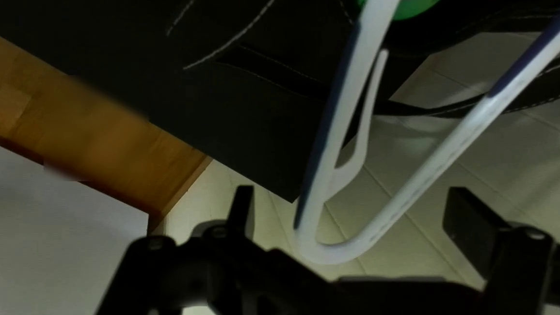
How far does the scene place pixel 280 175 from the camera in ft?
1.700

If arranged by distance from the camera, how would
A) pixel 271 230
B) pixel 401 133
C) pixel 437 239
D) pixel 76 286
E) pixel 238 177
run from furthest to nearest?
pixel 238 177 → pixel 76 286 → pixel 271 230 → pixel 401 133 → pixel 437 239

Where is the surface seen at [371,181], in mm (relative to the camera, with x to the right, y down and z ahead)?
(125, 33, 484)

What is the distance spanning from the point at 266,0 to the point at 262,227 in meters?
0.513

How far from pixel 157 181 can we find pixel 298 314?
968 millimetres

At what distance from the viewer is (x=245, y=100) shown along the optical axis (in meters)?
0.445

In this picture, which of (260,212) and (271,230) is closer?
(271,230)

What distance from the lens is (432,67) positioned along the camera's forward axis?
0.503m

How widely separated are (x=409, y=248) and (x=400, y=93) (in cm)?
23.7

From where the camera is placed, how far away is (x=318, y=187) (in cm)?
14.0

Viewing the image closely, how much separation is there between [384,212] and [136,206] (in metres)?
0.959

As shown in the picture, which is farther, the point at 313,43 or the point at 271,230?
the point at 271,230

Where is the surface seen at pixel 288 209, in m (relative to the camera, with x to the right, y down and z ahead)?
(0.014, 0.087, 0.595)

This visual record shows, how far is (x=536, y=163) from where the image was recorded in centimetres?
34.3

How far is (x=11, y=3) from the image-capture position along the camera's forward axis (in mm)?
340

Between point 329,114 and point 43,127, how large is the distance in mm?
907

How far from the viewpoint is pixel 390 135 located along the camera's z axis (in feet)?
1.644

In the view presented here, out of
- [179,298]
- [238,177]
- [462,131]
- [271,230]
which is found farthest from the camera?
[238,177]

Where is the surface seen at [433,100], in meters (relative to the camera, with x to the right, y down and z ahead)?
(0.204, -0.076, 0.473)

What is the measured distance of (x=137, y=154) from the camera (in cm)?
92.8

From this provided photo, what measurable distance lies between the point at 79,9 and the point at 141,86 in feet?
0.308

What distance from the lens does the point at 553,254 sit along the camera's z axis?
106mm

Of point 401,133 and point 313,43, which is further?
point 401,133
